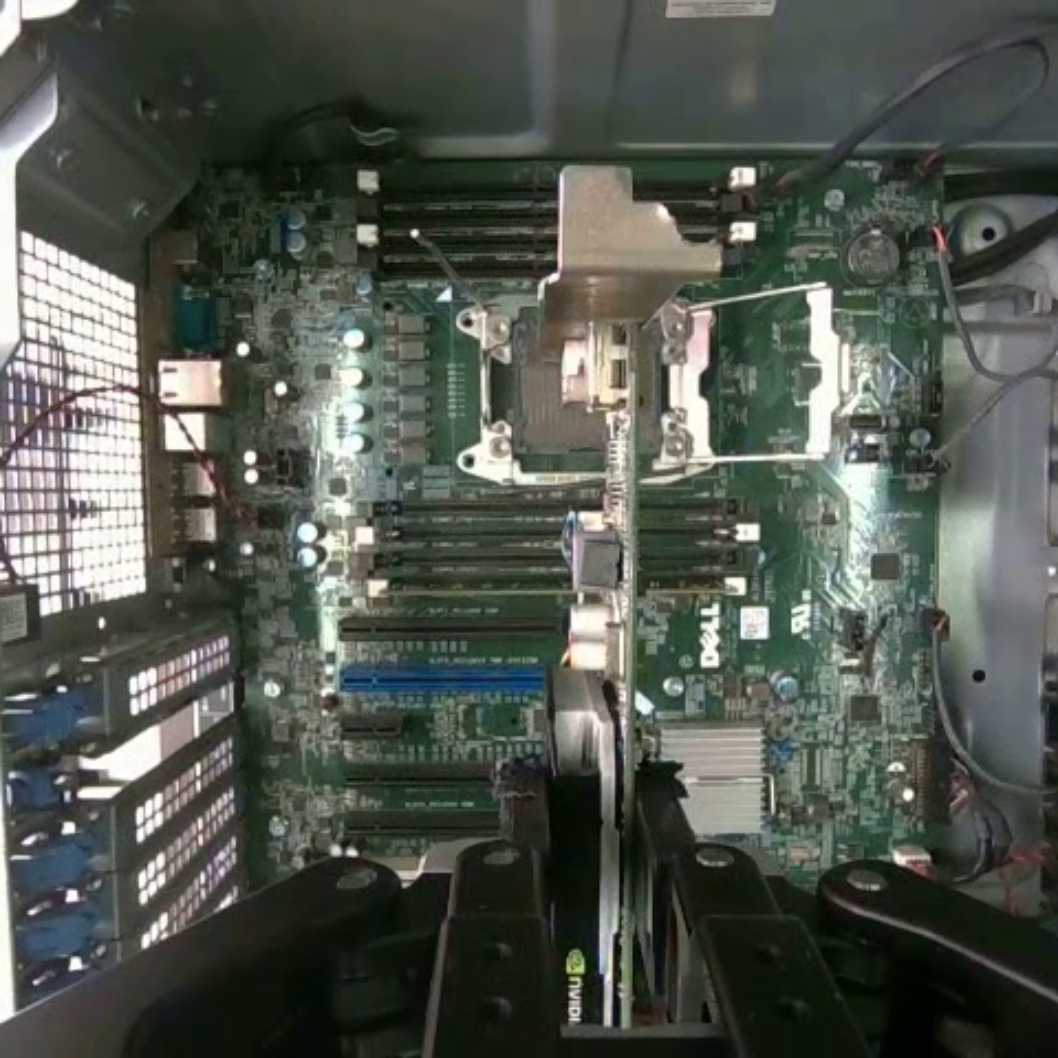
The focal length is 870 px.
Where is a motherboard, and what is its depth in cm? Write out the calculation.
Position in the image: (415, 450)
Edges: (176, 524), (936, 519)
Span in the image = √((936 − 176)² + (524 − 519)²) = 760 px
Physical span ≈ 30.1 cm
Depth = focal length × physical span ÷ span in the image = 870 × 30.1 ÷ 760 = 34.5 cm
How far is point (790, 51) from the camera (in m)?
0.260
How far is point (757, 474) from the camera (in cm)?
34.8
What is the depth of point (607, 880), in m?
0.138
